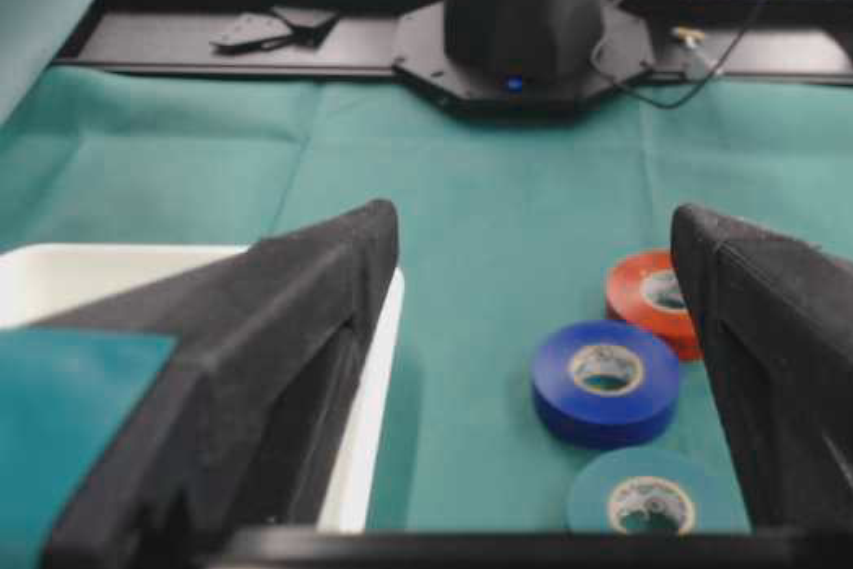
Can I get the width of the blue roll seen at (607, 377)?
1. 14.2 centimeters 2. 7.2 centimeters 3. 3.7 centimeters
2. 7.2 centimeters
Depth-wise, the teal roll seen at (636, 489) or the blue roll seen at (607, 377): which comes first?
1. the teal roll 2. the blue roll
1. the teal roll
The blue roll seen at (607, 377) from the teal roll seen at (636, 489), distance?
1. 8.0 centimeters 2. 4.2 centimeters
1. 8.0 centimeters
